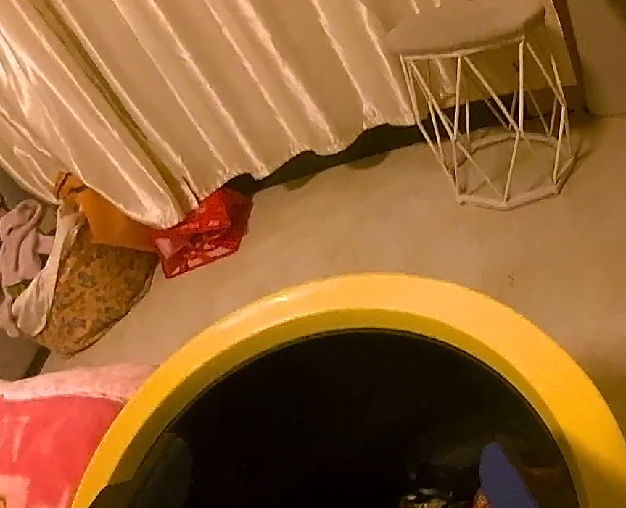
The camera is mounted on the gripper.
Determine the distance from the spot at [136, 71] to the spot at [117, 110]. (in feet) 0.5 feet
Find the distance between the spot at [65, 367] and the spot at [77, 158]. (in feet) 2.5 feet
Tell which is farther away: the spot at [77, 158] or the spot at [235, 419]. the spot at [77, 158]
What's the camera's distance to the spot at [197, 105]? (in feet) 4.3 feet
